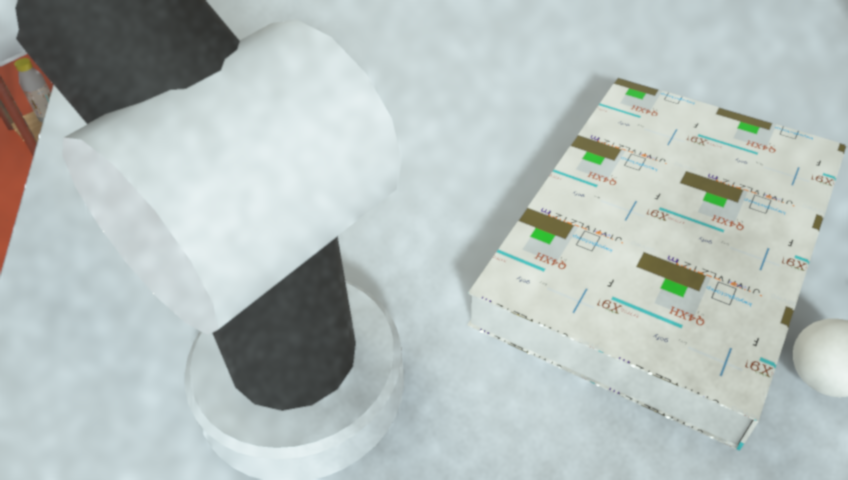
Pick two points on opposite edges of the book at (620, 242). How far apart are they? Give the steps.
Physical span ≈ 16.4 cm
Opposite edges: (525, 211), (797, 299)
Span in the image = √((797 - 525)² + (299 - 211)²) = 286 px
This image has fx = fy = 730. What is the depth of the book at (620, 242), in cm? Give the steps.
Distance = focal length · physical span / span in the image = 730 · 16.4 / 286 = 41.9 cm
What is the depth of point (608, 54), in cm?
64.0
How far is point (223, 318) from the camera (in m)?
0.269
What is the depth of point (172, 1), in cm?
27.5
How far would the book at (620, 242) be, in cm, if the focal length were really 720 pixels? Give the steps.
Distance = focal length · physical span / span in the image = 720 · 16.4 / 286 = 41.3 cm
